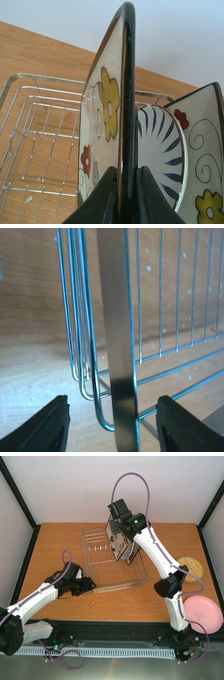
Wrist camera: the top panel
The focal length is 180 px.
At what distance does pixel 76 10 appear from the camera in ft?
1.313

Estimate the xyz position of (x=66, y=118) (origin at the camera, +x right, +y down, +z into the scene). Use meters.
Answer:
(-0.103, 0.014, 0.427)

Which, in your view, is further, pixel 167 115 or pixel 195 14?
pixel 195 14

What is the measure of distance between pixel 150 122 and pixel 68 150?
19.6 centimetres

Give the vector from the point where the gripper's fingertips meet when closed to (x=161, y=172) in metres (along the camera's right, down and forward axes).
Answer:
(0.058, 0.050, 0.148)

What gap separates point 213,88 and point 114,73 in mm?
175

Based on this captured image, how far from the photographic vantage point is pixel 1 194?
1.177ft

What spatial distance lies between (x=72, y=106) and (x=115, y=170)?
367mm

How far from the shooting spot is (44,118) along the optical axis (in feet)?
1.387

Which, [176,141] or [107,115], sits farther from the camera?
[176,141]

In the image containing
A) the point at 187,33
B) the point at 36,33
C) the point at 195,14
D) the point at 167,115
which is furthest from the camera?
the point at 36,33

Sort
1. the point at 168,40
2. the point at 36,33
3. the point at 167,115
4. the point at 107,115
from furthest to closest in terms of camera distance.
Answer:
the point at 36,33
the point at 168,40
the point at 167,115
the point at 107,115

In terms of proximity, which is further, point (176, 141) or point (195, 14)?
point (195, 14)

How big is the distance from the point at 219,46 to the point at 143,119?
0.735ft

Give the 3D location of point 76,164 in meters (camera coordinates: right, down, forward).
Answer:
(-0.074, 0.110, 0.388)

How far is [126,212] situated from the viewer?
0.068 m

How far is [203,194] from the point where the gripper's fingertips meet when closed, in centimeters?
16.2

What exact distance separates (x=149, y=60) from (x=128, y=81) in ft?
1.348

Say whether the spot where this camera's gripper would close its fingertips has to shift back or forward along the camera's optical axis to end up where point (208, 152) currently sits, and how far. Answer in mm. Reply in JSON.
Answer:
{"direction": "forward", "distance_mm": 117}

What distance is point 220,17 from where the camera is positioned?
303 mm

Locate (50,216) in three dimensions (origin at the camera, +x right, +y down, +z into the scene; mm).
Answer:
(-115, 195, 349)

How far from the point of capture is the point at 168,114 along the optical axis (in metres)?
0.258

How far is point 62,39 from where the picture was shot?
1.667 feet

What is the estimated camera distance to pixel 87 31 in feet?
1.458

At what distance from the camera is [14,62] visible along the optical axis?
475 mm

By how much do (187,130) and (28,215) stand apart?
1.062 feet

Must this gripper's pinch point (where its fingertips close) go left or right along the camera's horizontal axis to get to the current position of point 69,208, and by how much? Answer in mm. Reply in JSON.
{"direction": "left", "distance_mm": 90}
